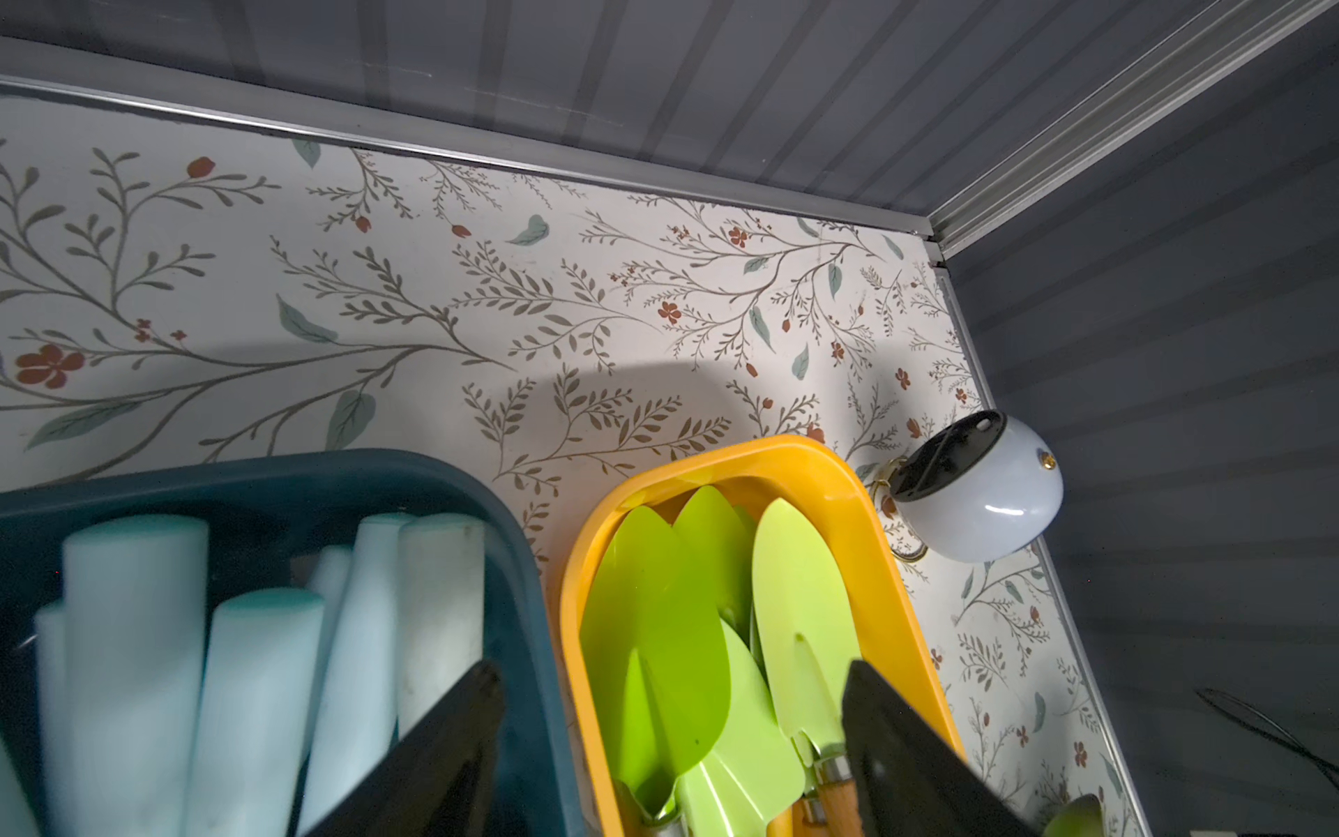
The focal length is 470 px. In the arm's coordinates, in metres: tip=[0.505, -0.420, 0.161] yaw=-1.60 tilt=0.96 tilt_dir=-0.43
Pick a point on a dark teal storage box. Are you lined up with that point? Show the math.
Dark teal storage box: at (281, 507)
Where the gripper would land if lowered straight down: (565, 659)
Offset right in the picture: about -0.089 m
Offset up in the picture: about 0.043 m
Picture right, in the arm's axes = (cos(yaw), sin(yaw)) = (cos(-1.60), sin(-1.60)) = (-0.029, -1.000)
Picture up, in the arm's axes = (-sin(yaw), cos(yaw)) = (1.000, -0.029)
Move = offset right * picture right + offset up * picture up = -0.089 * (-0.029, -1.000) + 0.043 * (1.000, -0.029) = (0.046, 0.088) m
Target = tip + move = (0.505, -0.420) + (0.046, 0.088) = (0.551, -0.332) m
Distance to move = sqrt(0.046^2 + 0.088^2) = 0.099 m
Lined up (within 0.02 m)? 0.099 >= 0.02, so no
